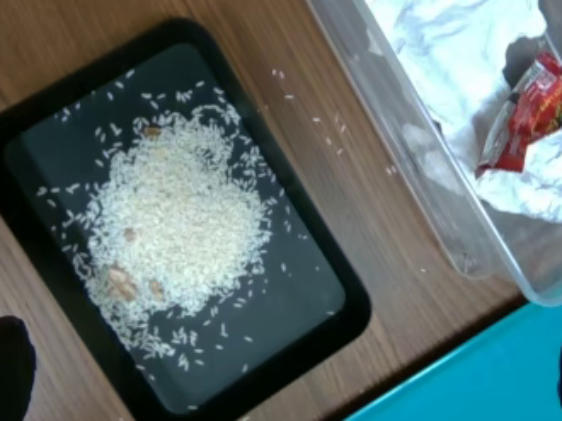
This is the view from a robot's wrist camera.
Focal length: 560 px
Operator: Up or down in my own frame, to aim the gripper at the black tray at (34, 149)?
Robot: You'd move down.
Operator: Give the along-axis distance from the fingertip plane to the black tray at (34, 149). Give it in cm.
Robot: 29.7 centimetres more.
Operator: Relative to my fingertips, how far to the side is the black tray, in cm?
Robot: Estimate: 19.8 centimetres left.
